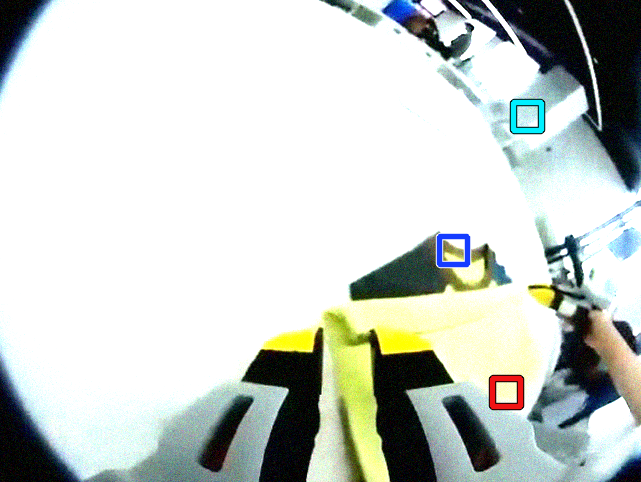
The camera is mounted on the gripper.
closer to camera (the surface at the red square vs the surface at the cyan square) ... surface at the red square
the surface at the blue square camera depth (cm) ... 23.1
